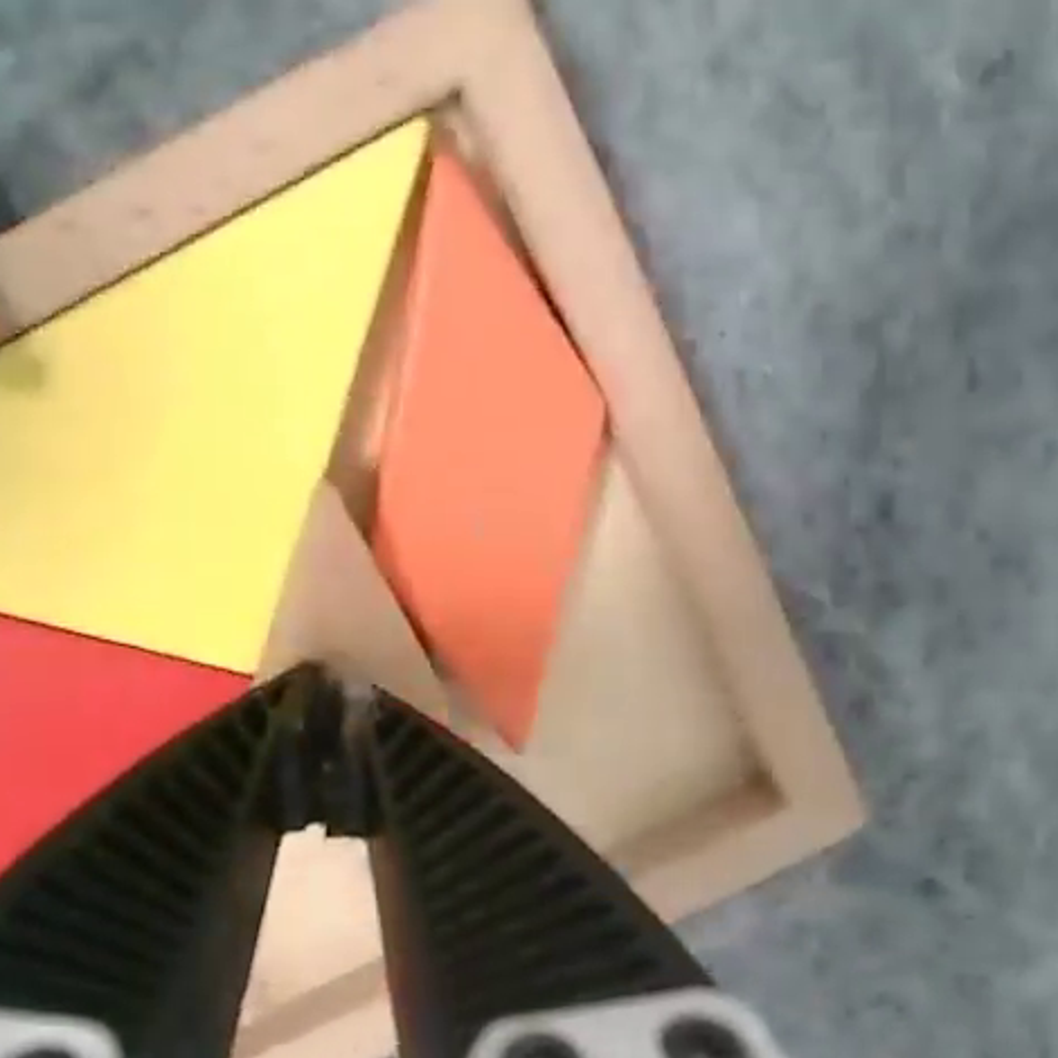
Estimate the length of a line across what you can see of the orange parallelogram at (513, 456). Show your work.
Real span ≈ 2.7 cm
Edge pixels: (382, 431), (598, 472)
Apparent span = √((598 - 382)² + (472 - 431)²) = 220 px
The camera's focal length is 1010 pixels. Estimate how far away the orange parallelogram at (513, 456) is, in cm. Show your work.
Distance from the camera = focal length · real span / apparent span = 1010 · 2.7 / 220 = 12.4 cm
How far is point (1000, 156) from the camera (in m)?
0.12
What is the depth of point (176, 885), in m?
0.09
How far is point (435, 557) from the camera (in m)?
0.12
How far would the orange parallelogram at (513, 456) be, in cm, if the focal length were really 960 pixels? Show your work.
Distance from the camera = focal length · real span / apparent span = 960 · 2.7 / 220 = 11.8 cm
